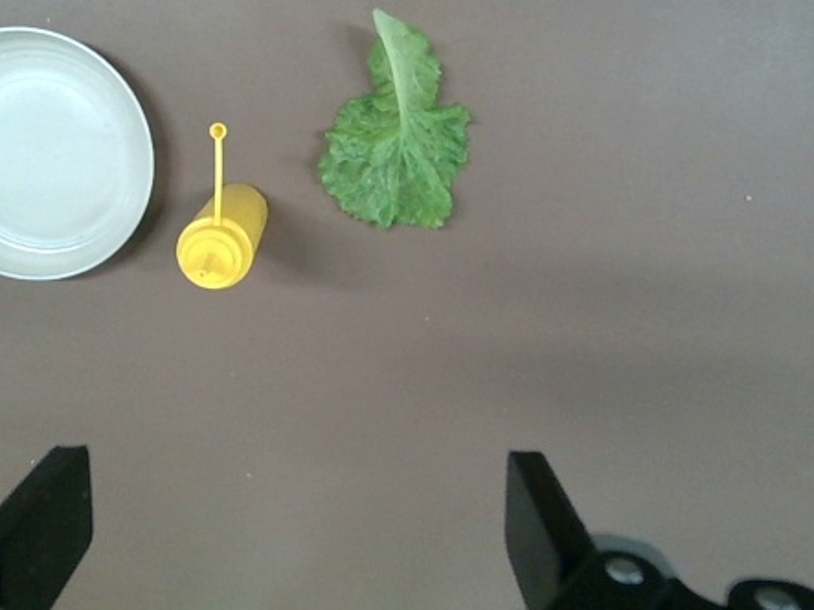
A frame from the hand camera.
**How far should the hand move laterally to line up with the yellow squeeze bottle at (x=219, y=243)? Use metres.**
0.068 m left

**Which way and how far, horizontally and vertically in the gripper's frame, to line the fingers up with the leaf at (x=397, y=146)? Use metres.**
0.050 m right and 0.063 m up

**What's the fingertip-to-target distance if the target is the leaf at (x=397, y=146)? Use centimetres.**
40.8 cm

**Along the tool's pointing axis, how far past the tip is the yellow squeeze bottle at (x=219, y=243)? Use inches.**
10.9 in

